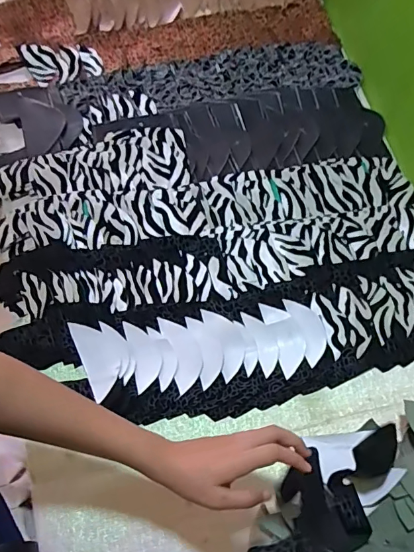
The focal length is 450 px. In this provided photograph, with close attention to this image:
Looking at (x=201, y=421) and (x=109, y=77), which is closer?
(x=201, y=421)

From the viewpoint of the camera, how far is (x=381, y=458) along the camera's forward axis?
478 mm

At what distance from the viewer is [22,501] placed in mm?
488

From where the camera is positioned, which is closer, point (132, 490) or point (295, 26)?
point (132, 490)

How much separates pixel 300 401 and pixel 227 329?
0.133 meters

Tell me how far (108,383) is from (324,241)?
36.1cm

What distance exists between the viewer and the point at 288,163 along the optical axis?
74.1cm

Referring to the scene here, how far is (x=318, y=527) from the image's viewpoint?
458 mm

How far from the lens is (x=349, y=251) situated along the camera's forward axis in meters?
0.666

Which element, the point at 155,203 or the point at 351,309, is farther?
the point at 155,203

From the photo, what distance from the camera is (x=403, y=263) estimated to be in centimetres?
66.0

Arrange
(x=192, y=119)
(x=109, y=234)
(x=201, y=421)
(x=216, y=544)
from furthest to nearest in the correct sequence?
(x=192, y=119) → (x=109, y=234) → (x=201, y=421) → (x=216, y=544)

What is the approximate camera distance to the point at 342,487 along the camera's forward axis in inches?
19.28

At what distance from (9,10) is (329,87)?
59.4 centimetres

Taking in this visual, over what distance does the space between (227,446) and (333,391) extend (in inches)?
8.49

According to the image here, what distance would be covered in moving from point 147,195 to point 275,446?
43.4 centimetres

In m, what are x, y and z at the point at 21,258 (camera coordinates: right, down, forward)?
(-0.267, -0.021, 0.650)

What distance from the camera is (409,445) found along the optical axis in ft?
1.668

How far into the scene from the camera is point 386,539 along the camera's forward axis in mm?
466

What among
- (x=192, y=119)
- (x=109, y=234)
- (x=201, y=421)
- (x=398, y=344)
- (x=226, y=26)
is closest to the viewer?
(x=201, y=421)

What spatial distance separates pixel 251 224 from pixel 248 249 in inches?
1.69

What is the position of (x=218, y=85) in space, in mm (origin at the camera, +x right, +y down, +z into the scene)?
(17, -305, 831)

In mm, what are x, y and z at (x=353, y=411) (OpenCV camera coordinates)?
(186, 175, 559)
